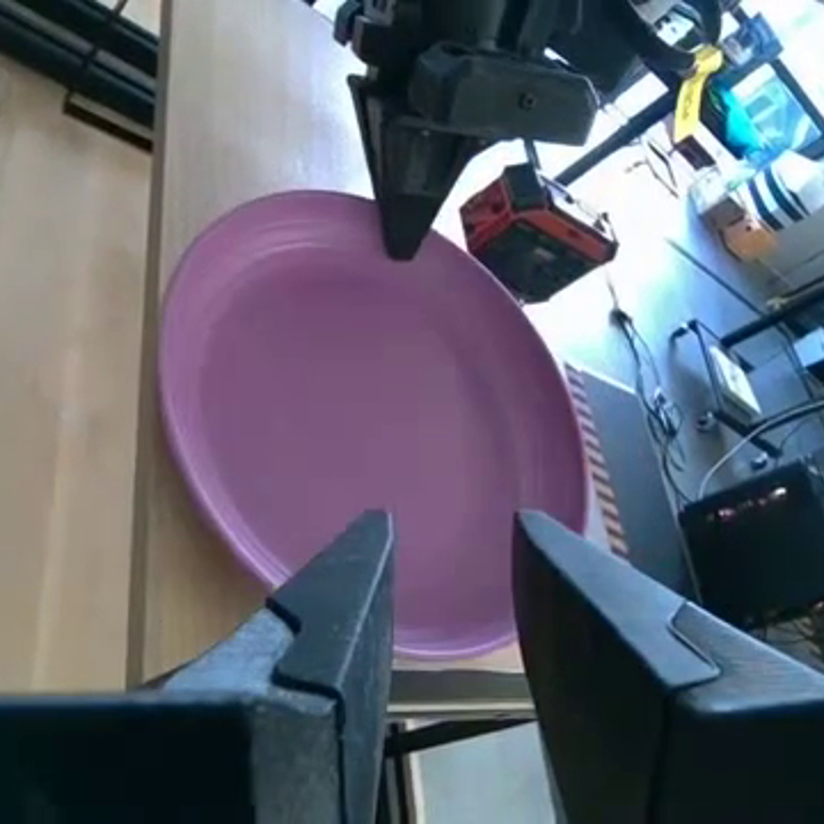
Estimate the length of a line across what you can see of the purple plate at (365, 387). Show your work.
True size ≈ 18.2 cm
Edge pixels: (164, 312), (581, 528)
Size in the image = √((581 - 164)² + (528 - 312)²) = 470 px
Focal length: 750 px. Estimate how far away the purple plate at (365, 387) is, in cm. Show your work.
Depth = focal length · true size / size in the image = 750 · 18.2 / 470 = 29.0 cm
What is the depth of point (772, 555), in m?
2.701
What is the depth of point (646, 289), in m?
3.864
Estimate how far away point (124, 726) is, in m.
0.034
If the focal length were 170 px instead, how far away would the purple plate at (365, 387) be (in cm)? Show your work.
Depth = focal length · true size / size in the image = 170 · 18.2 / 470 = 6.6 cm
